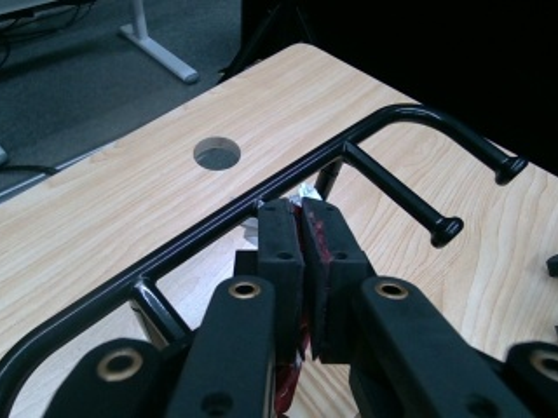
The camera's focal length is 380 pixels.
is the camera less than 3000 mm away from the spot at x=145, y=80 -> Yep.
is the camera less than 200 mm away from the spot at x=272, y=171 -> Nope.
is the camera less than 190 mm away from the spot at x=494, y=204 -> Nope.
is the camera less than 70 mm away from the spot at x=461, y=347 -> Yep.
